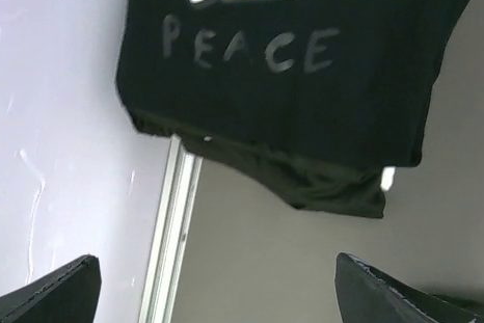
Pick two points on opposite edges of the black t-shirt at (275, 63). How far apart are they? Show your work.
Actual span ≈ 22.1 cm
Edges: (119, 63), (439, 63)
Apparent span = 439 - 119 = 320 px
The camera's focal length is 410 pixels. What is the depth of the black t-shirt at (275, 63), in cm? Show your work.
Distance from the camera = focal length · actual span / apparent span = 410 · 22.1 / 320 = 28.3 cm
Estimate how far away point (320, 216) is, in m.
0.327
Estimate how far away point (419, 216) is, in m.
0.293
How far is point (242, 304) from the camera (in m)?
0.366
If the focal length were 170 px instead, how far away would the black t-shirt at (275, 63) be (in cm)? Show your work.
Distance from the camera = focal length · actual span / apparent span = 170 · 22.1 / 320 = 11.7 cm
